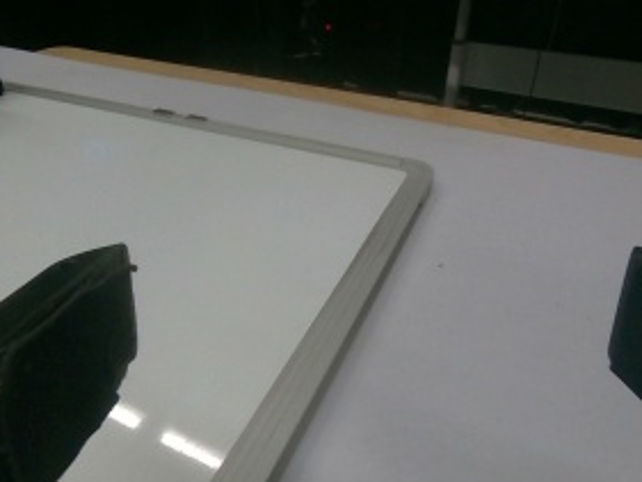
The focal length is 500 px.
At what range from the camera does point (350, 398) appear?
0.20 metres

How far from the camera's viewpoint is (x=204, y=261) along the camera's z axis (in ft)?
0.85

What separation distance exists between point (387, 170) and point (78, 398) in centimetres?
29.4

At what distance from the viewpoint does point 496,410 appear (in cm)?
19.5

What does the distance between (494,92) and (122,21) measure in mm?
1311

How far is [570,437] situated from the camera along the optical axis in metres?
0.18

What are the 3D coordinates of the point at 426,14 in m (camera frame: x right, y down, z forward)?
(0.381, -0.820, 1.787)

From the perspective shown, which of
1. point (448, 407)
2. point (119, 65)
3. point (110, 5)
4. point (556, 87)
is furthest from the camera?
point (556, 87)

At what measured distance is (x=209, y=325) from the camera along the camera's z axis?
0.22m

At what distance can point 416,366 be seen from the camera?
21.2 cm

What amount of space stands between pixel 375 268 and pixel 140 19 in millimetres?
1749

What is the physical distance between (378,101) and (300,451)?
41.9 centimetres

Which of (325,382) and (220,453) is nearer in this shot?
(220,453)

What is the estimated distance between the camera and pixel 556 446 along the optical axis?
181 millimetres

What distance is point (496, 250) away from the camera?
0.28 m

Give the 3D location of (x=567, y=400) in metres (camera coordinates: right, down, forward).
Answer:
(0.099, 0.064, 0.198)

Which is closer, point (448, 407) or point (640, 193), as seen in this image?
point (448, 407)

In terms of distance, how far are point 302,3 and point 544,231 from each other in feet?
6.14

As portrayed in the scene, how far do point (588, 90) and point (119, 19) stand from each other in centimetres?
155.8

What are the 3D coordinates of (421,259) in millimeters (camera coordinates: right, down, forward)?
(56, 10, 275)

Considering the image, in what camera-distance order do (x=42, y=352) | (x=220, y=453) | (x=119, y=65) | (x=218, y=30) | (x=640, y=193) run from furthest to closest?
(x=218, y=30) > (x=119, y=65) > (x=640, y=193) > (x=220, y=453) > (x=42, y=352)

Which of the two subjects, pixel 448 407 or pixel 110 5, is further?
pixel 110 5

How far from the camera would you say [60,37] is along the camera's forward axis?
1.39 meters
